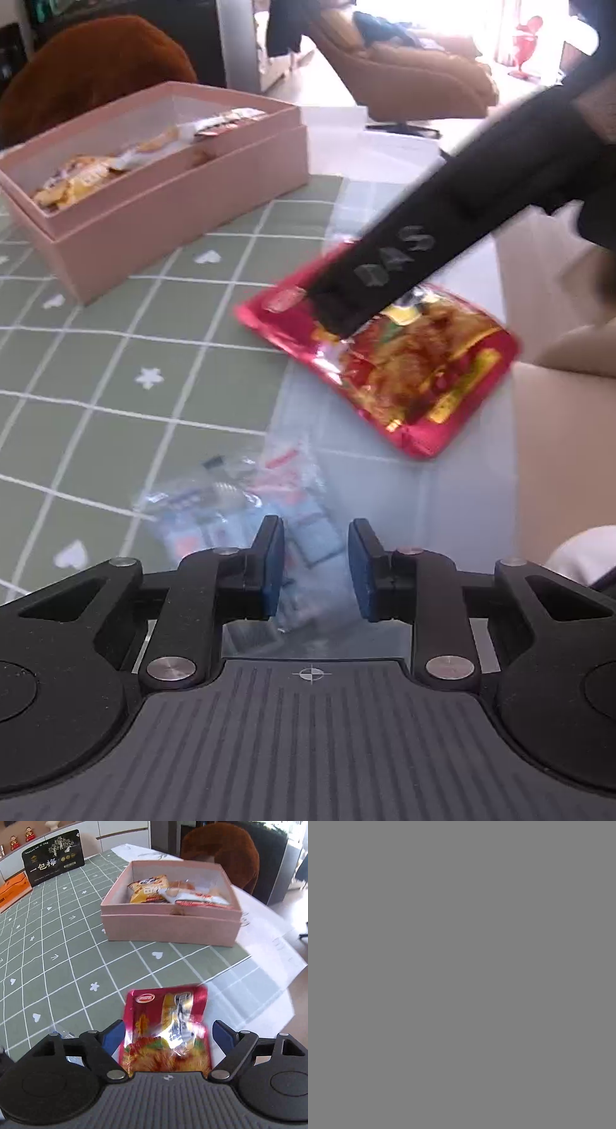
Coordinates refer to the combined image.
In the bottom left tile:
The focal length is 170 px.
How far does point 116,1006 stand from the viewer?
8.24 inches

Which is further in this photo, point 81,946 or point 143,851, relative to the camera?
point 143,851

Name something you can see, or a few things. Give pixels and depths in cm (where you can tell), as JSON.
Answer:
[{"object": "desk", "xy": [47, 963], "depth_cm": 25.9}, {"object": "red snack packet", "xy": [165, 1029]}]

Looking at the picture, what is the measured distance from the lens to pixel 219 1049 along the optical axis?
170 mm

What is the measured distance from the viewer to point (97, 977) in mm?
236

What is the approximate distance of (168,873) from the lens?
1.126 feet

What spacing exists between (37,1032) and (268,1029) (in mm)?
298

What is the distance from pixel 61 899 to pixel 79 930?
17.9 cm

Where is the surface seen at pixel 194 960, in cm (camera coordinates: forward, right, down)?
(24.0, 5.5, -2.0)

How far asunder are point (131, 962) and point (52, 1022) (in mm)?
138

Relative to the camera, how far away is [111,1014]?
0.666 feet

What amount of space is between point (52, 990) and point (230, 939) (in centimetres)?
27.0

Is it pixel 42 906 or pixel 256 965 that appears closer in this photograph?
pixel 256 965

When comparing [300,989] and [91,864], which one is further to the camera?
[300,989]

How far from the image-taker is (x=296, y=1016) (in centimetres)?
91.0

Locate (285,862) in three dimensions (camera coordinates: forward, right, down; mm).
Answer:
(1149, 1305, -1182)

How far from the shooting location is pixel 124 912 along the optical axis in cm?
22.6

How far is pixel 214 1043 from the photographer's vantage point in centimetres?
17.3
